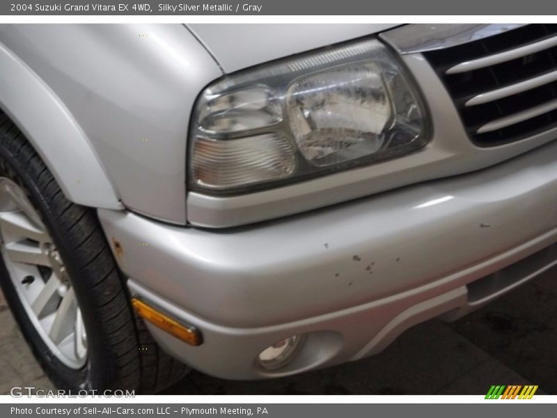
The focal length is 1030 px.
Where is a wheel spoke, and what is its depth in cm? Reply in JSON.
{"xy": [64, 318], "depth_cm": 206.8}
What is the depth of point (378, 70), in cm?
164.2
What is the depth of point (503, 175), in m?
1.742
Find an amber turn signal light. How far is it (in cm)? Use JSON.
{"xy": [167, 322], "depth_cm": 170.4}
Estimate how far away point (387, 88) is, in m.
1.648
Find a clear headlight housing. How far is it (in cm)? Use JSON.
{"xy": [303, 118], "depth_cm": 162.7}
